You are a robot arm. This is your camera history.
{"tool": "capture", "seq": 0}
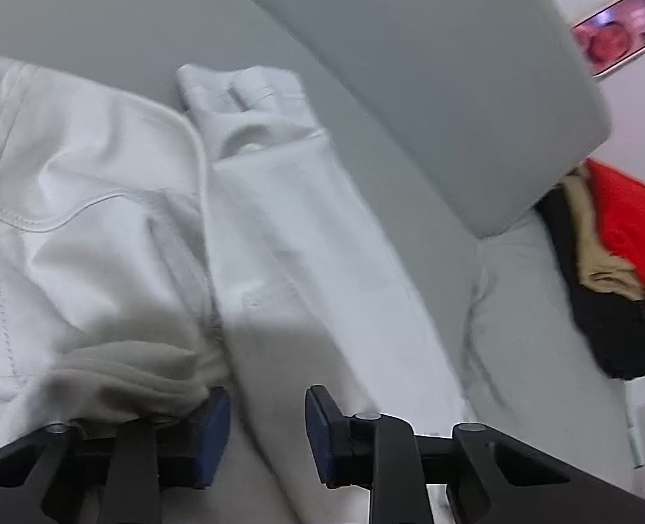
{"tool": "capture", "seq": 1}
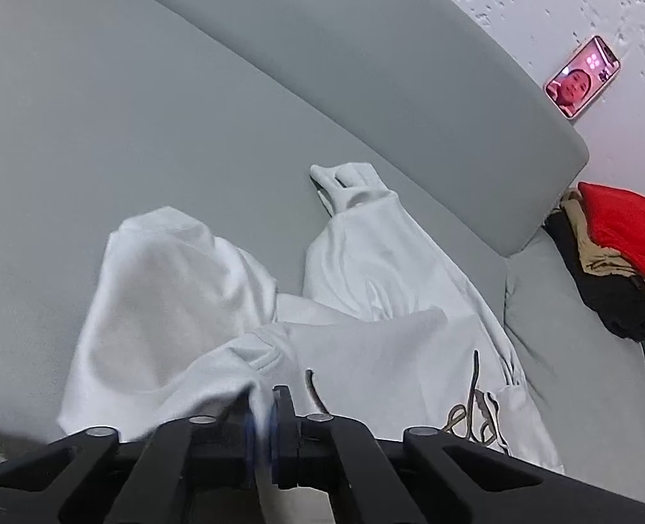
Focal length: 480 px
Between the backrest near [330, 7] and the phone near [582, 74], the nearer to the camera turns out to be the backrest.
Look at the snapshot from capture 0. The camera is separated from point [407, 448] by 9.2 centimeters.
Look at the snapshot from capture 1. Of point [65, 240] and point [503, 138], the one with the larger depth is point [503, 138].
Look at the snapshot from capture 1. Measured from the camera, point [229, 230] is 33.1 centimeters away.
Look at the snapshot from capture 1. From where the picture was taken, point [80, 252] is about 23.2 centimeters away.
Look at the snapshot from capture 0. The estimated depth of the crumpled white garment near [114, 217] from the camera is 13.7 centimeters.
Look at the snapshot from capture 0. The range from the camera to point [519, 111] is 46.3 centimeters.
